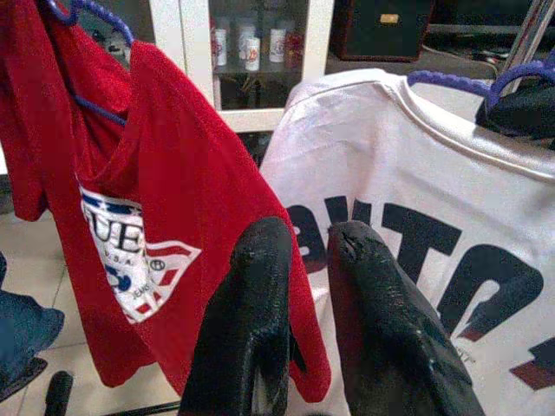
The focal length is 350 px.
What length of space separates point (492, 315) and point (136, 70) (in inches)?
13.12

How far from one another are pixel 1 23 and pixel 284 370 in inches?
14.45

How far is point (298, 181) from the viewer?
33.3 centimetres

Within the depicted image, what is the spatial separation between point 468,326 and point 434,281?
0.049 metres

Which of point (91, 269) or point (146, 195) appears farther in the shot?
point (91, 269)

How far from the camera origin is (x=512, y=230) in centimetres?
26.3

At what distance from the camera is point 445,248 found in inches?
11.71

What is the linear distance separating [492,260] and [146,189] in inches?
11.29

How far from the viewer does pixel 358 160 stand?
0.318m

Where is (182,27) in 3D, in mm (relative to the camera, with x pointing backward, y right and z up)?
(-811, -229, 419)

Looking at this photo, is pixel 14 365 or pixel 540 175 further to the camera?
pixel 14 365

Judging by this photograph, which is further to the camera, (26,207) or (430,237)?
(26,207)

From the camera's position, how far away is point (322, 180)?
1.085 feet

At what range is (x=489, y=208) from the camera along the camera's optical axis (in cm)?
26.5

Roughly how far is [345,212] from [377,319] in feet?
0.900

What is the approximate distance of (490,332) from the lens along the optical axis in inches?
11.86

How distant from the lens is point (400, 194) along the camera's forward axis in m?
0.304

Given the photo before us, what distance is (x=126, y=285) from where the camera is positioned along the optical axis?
405 millimetres

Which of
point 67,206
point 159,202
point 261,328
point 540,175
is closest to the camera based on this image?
point 261,328

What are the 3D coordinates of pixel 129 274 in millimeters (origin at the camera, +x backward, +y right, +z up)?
(-400, -173, -76)

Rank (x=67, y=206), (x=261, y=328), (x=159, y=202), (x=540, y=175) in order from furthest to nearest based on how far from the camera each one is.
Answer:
(x=67, y=206) → (x=159, y=202) → (x=540, y=175) → (x=261, y=328)

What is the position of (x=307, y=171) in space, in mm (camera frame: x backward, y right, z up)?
(-330, 24, 34)

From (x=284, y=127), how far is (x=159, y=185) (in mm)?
121
